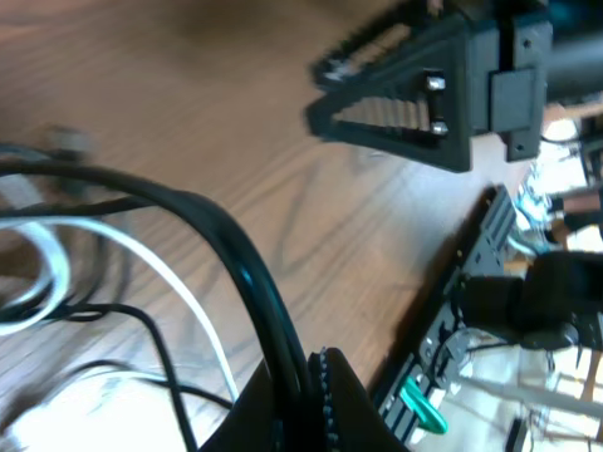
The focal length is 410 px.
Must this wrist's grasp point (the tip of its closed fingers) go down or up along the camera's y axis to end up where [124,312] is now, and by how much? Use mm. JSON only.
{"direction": "down", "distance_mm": 21}

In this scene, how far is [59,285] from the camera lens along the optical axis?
0.237 metres

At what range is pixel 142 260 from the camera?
27.0cm

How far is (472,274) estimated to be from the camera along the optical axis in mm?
484

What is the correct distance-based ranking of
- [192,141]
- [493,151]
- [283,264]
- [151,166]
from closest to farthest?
1. [151,166]
2. [192,141]
3. [283,264]
4. [493,151]

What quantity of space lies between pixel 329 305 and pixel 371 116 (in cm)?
22.1

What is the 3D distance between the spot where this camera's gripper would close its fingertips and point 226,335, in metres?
0.222

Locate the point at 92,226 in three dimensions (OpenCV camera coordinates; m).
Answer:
(-0.129, 0.000, 0.252)

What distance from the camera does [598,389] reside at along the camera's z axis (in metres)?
2.626

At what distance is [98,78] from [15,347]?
0.552 ft

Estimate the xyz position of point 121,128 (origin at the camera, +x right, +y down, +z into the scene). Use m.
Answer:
(-0.119, -0.064, 0.269)

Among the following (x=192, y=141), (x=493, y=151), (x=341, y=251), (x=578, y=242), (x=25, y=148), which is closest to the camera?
(x=25, y=148)

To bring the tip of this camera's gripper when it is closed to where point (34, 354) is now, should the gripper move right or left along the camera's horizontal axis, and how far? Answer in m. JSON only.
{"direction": "left", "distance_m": 0.150}

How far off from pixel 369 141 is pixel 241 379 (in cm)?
21.2

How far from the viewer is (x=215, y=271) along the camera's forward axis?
0.304 m

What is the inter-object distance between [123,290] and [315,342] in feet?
0.563

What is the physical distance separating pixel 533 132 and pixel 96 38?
0.262 m

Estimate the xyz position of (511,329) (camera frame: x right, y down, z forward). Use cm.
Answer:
(20.7, 10.2, 39.6)

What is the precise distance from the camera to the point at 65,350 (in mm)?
238

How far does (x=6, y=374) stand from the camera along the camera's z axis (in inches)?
8.66

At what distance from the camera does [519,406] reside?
2.440 metres

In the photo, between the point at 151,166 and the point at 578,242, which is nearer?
the point at 151,166

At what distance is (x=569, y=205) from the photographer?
1.730 m

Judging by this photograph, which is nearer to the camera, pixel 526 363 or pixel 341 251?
pixel 341 251

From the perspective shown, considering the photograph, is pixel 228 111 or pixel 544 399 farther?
pixel 544 399

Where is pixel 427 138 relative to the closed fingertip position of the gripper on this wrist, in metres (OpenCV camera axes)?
(0.058, -0.074, 0.091)

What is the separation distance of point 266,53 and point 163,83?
10.3cm
